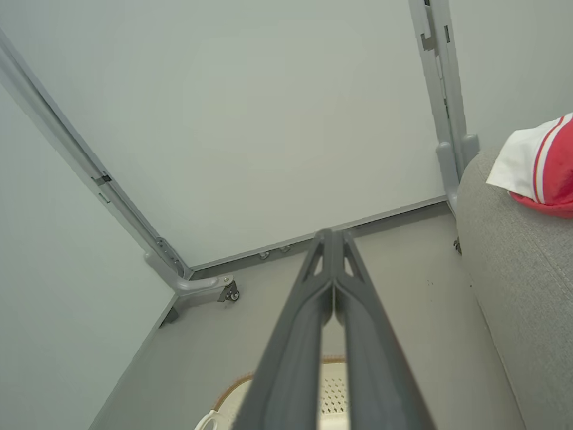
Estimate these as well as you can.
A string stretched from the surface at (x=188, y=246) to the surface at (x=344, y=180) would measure 24.0 inches.
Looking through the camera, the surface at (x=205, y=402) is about 28.4 inches away.
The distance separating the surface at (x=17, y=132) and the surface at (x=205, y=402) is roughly 30.5 inches.
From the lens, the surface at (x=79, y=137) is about 36.4 inches away.
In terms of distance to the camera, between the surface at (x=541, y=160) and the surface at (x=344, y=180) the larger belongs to the surface at (x=344, y=180).
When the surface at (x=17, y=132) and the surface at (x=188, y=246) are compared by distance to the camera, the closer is the surface at (x=17, y=132).
